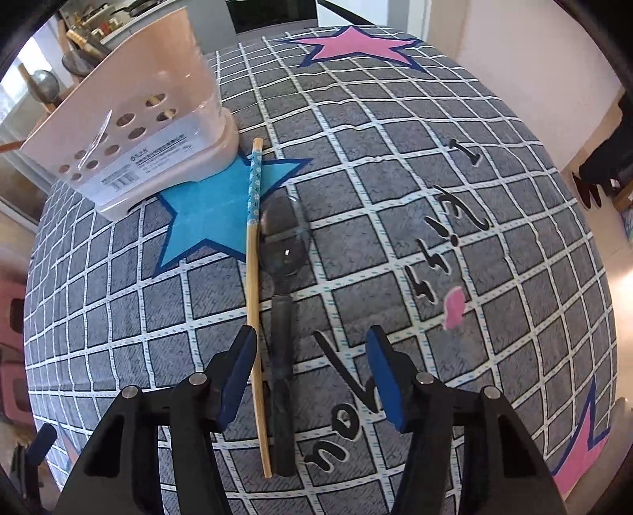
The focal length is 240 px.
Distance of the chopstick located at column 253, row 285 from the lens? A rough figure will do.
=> 14 cm
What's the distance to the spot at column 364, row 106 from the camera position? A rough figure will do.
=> 18 cm
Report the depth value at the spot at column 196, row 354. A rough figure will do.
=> 13 cm
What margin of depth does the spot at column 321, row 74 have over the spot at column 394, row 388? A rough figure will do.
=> 14 cm
